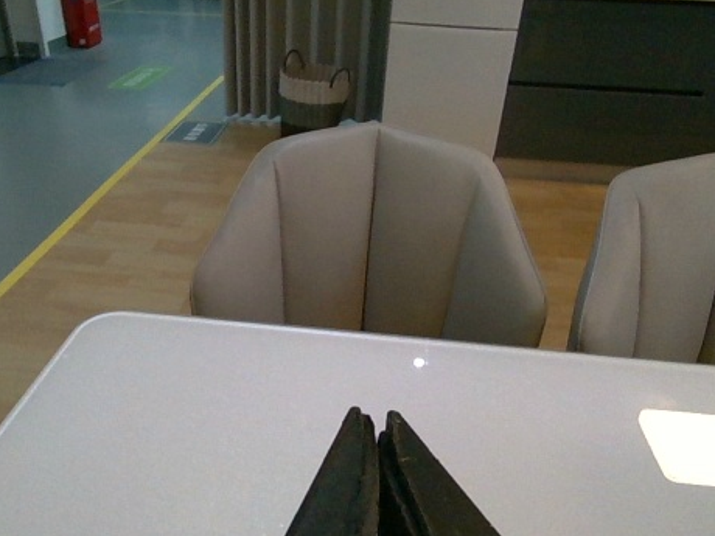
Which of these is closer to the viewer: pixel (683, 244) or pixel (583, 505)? Pixel (583, 505)
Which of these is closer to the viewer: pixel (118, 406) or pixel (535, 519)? Pixel (535, 519)
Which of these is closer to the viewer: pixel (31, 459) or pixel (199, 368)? Pixel (31, 459)
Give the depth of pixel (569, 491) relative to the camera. 557 millimeters
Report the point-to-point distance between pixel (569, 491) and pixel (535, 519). 51 millimeters
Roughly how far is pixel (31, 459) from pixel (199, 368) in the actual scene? 195 millimeters
